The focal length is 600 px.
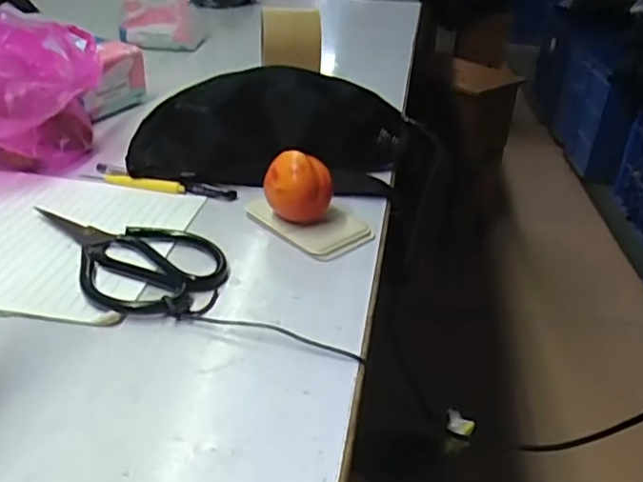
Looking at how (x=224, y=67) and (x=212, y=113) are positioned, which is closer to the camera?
(x=212, y=113)

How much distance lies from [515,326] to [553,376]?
20.7 centimetres

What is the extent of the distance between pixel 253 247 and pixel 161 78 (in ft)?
1.726

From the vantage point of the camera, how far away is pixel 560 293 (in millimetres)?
1989

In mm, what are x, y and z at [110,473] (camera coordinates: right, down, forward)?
(-107, 118, 310)

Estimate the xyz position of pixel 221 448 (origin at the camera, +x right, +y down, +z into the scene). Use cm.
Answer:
(-5.4, 11.2, 32.6)

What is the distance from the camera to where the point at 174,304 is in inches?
16.33

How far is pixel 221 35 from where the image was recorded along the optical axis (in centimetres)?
106.1

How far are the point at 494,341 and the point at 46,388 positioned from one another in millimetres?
1859

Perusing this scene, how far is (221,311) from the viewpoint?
1.380 ft

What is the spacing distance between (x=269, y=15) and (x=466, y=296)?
5.033 feet

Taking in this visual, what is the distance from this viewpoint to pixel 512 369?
1989 millimetres

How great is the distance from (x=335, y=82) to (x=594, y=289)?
5.340 ft

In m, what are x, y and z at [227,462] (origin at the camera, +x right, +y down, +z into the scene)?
(-0.050, 0.117, 0.319)

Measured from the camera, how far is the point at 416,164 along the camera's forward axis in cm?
62.8

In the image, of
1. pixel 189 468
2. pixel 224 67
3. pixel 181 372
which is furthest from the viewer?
pixel 224 67

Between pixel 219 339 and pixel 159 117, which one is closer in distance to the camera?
pixel 219 339

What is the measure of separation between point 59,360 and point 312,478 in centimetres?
17.9

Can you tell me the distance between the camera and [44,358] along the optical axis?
1.250ft

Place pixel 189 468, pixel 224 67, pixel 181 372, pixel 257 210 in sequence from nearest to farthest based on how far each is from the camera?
pixel 189 468 < pixel 181 372 < pixel 257 210 < pixel 224 67

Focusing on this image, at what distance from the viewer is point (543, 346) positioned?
1962 millimetres

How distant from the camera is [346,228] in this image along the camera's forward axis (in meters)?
0.509
